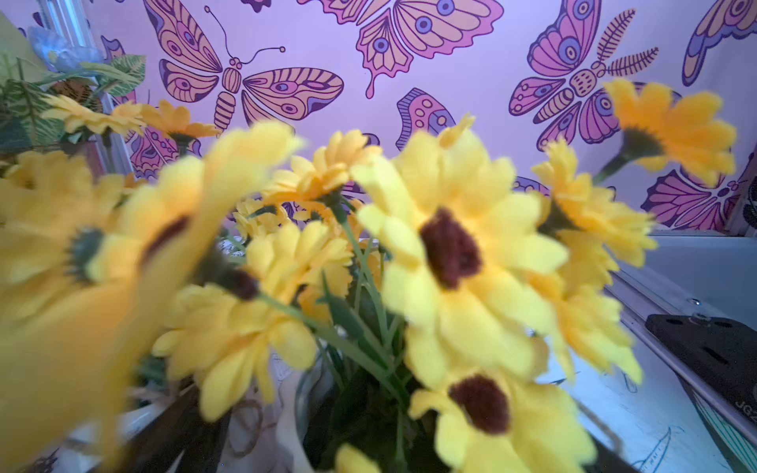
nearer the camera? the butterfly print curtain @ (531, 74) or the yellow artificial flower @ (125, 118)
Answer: The yellow artificial flower
